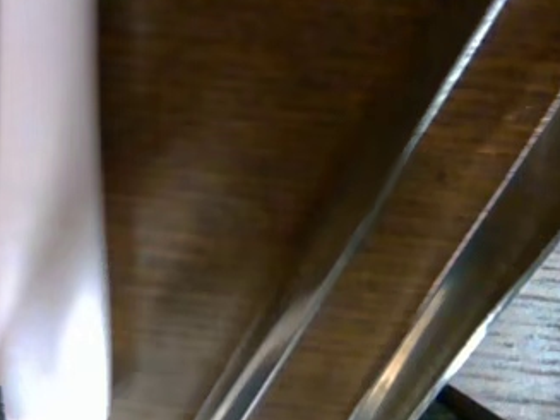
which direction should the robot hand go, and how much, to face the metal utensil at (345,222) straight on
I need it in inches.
Slide 0.8 inches right and 1.3 inches up.

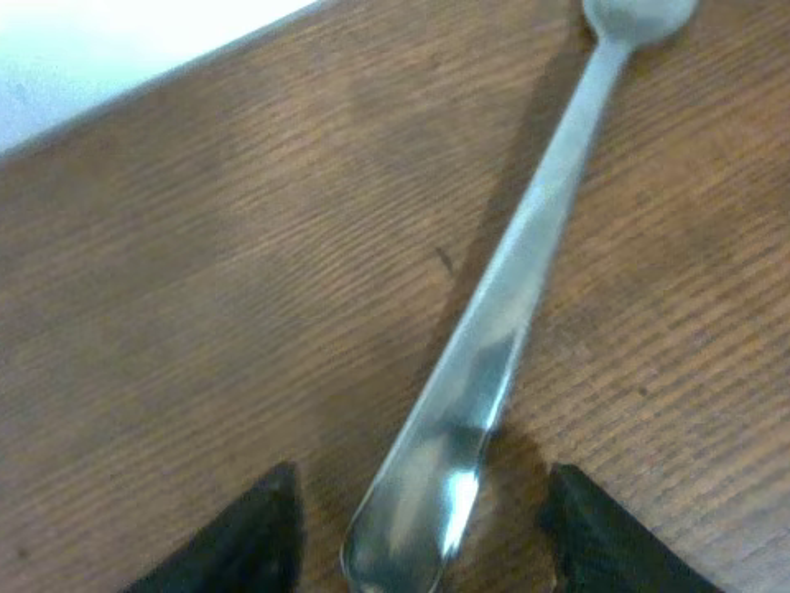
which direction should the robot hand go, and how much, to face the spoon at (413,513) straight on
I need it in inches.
Slide 0.0 inches left and 0.3 inches down.

